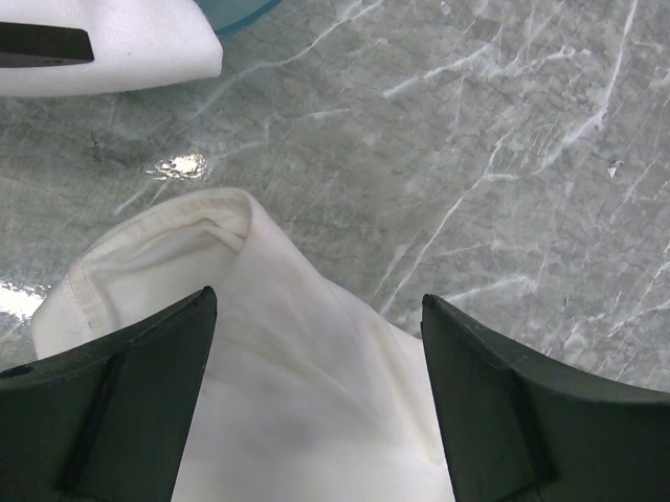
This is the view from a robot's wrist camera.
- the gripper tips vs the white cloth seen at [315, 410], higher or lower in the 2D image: higher
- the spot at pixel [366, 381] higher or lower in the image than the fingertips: lower
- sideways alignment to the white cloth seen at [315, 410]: 0.004 metres to the left
